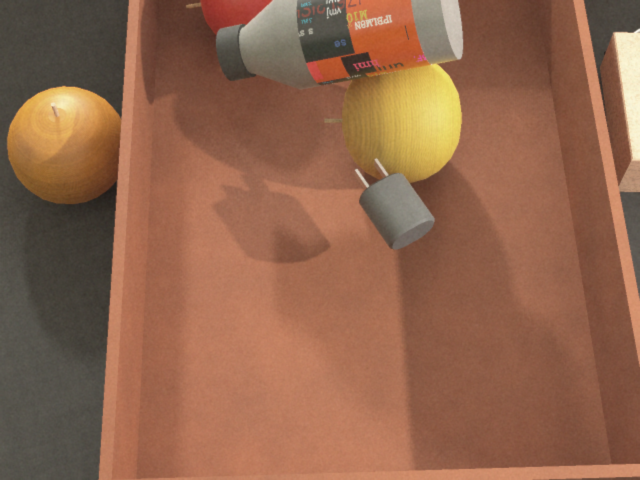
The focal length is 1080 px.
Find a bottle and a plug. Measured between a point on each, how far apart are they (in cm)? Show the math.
Bottle: at (340, 40), depth ≈ 56.6 cm
Plug: at (394, 208), depth ≈ 57.8 cm
Offset across the image ≈ 9.2 cm
Depth offset = 57.8 - 56.6 = 1.2 cm
Straight-line distance = √(offset across the image² + depth offset²) = √(9.2² + 1.2²) = 9.3 cm
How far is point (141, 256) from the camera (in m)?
0.602
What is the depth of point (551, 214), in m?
0.639
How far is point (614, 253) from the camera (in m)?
0.554
